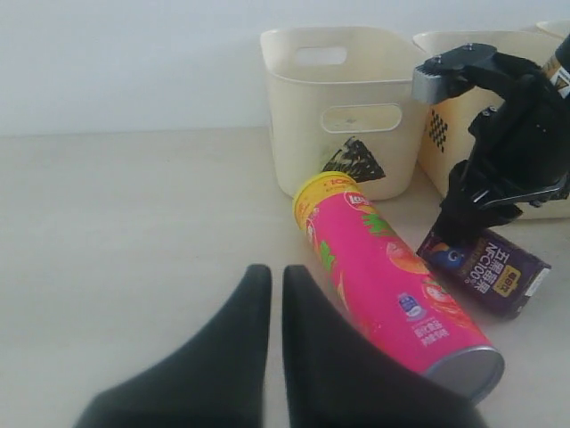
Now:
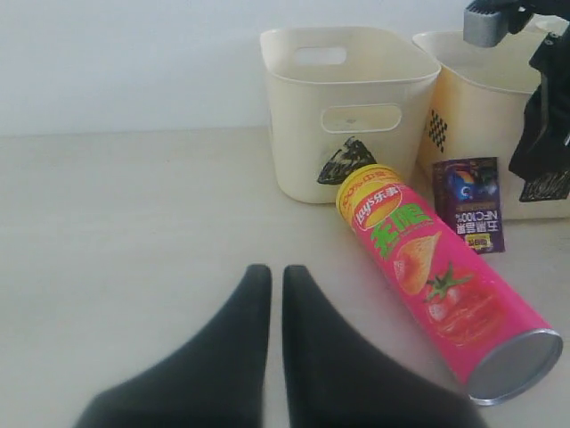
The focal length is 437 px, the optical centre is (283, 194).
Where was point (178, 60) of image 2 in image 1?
[179, 60]
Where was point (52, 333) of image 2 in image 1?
[52, 332]
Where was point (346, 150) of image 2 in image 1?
[346, 150]
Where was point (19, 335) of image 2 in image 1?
[19, 334]
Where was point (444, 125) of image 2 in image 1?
[445, 125]
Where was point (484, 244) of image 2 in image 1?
moved
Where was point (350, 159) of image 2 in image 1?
[350, 159]
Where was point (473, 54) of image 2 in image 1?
hidden
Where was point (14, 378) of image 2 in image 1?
[14, 377]
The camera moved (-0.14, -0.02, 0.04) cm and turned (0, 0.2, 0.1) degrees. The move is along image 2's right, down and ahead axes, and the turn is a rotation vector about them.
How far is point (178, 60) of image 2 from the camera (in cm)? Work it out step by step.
Same point in image 1: (179, 60)
Lens distortion: small
With the camera's turn undone = (179, 60) rotated by (0, -0.2, -0.1) degrees = (177, 60)
Parallax in x = 177 - 178 = -1 px, too small to triangulate
Depth: about 61.5 cm
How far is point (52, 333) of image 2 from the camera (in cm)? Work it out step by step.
Same point in image 1: (52, 332)
Lens distortion: small
With the camera's turn undone = (52, 332) rotated by (0, -0.2, -0.1) degrees = (50, 333)
Parallax in x = 50 - 52 = -2 px, too small to triangulate
Depth: about 34.6 cm
